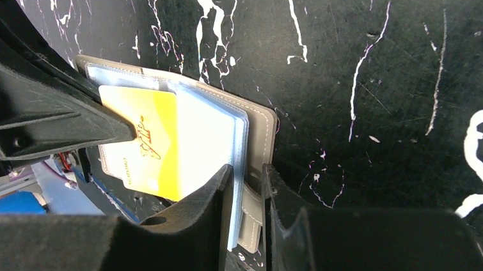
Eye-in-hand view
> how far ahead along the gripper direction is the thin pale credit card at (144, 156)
3.4 cm
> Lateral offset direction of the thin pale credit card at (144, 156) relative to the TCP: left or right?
left
